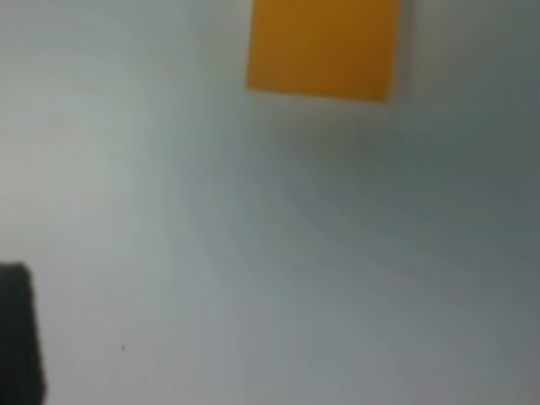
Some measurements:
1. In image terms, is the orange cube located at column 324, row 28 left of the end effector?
no
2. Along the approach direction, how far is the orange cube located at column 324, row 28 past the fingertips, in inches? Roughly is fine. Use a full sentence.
Ignoring sideways offset, the orange cube located at column 324, row 28 is ahead of the fingertips along the approach axis by 6 inches.
